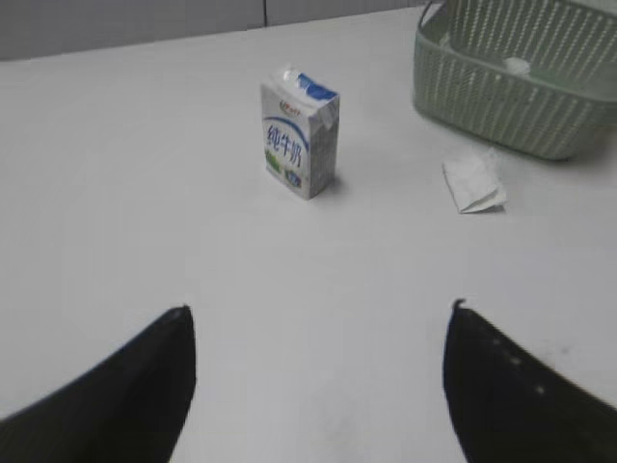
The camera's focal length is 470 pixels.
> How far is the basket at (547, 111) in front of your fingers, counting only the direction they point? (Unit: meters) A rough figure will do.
0.34 m
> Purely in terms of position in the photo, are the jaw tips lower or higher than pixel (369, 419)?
Higher
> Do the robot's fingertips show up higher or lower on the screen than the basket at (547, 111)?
Lower
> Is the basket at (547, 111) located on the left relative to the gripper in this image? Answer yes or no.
No
